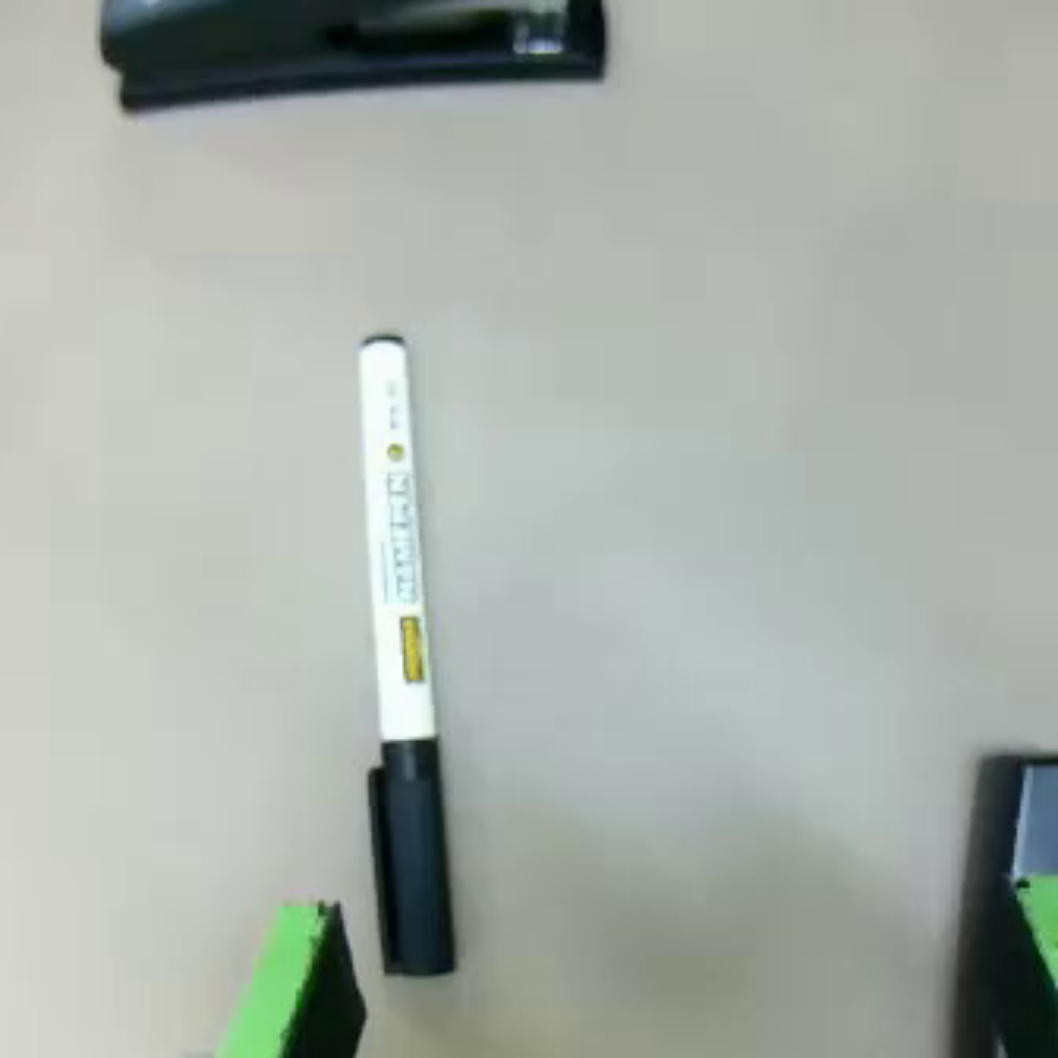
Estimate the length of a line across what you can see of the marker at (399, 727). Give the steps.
True size: about 13.6 cm
Endpoints: (370, 341), (419, 976)
Size in the image = sqrt((419 - 370)^2 + (976 - 341)^2) = 637 px
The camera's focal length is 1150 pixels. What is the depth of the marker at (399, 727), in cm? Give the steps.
Distance = focal length * true size / size in the image = 1150 * 13.6 / 637 = 24.6 cm
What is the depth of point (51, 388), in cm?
23.8
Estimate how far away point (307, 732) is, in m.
0.238
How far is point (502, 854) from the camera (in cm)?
24.0
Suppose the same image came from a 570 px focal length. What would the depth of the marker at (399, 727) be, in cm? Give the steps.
Distance = focal length * true size / size in the image = 570 * 13.6 / 637 = 12.2 cm
